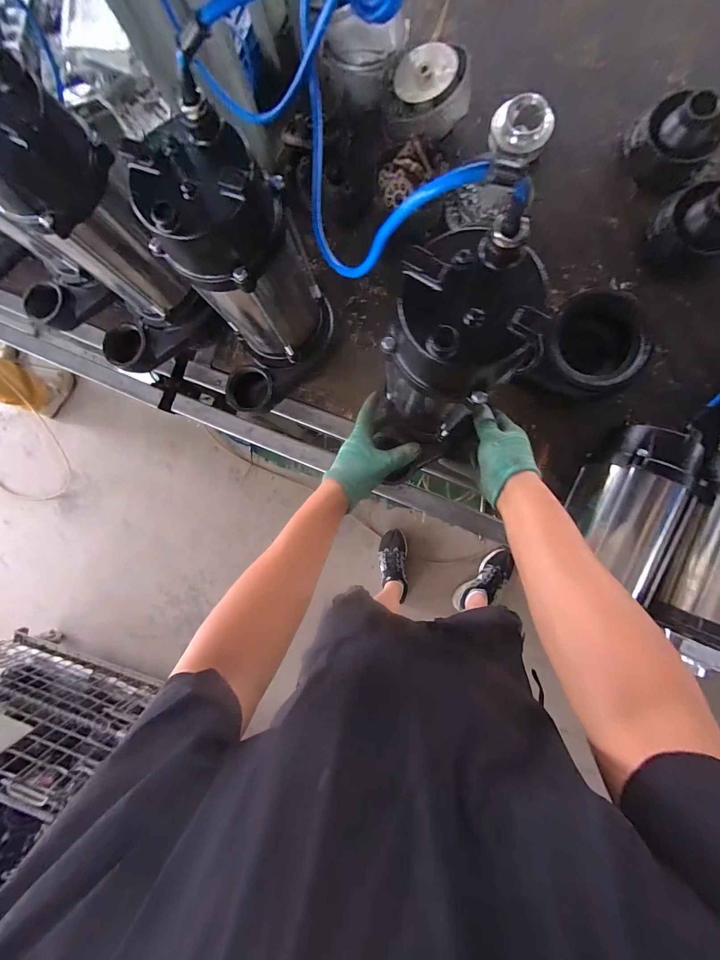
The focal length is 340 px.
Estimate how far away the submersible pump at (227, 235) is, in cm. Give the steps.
Edges: (165, 123), (297, 388)
Physical size ≈ 36.7 cm
Size in pixels = √((297 − 165)² + (388 − 123)²) = 296 px
Distance = focal length × physical size / size in pixels = 340 × 36.7 / 296 = 42.2 cm
